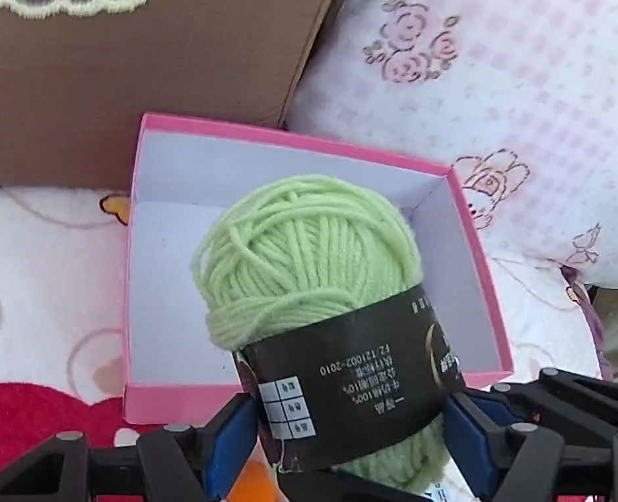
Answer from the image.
What's the depth to the spot at (x=362, y=82)? (Unit: cm) Number only.
=> 39.6
The spot at (x=90, y=172) and the spot at (x=94, y=22): which is further from the camera?
=> spot at (x=90, y=172)
If you measured from the camera, would the spot at (x=55, y=299) or the spot at (x=590, y=178) be closer?
=> spot at (x=55, y=299)
Determine the distance from the spot at (x=94, y=22) to the spot at (x=90, y=172). (Unit: cm) Number only.
=> 14.1
please estimate depth for the spot at (x=279, y=226)
(Unit: cm) Number only.
=> 14.4
Is the spot at (x=232, y=92) less than 70 cm away from where the picture was taken? Answer yes or no.
=> yes
Measure how far the spot at (x=590, y=178) and the spot at (x=232, y=92) are from each other. (Unit: cm) Number only.
=> 40.1
